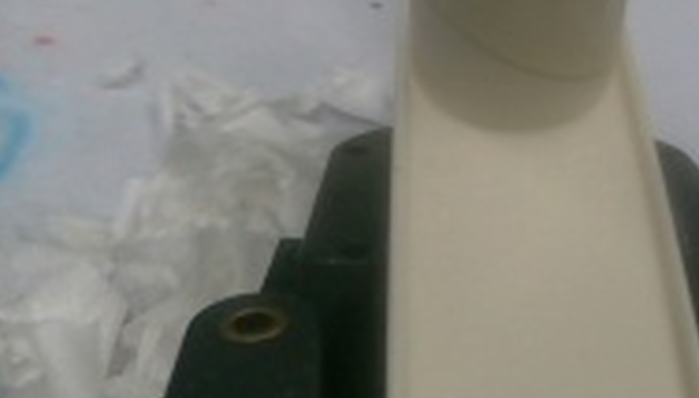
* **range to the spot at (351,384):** 8 cm
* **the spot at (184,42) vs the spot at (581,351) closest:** the spot at (581,351)
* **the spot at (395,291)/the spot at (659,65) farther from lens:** the spot at (659,65)
